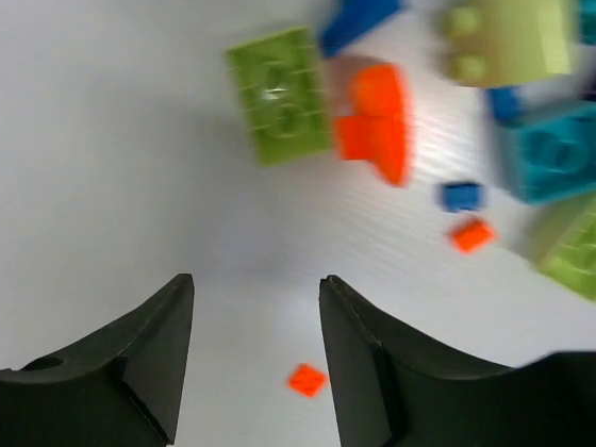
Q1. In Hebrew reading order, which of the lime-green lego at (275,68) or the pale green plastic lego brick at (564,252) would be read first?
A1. the pale green plastic lego brick

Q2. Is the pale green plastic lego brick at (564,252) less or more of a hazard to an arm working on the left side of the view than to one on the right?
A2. less

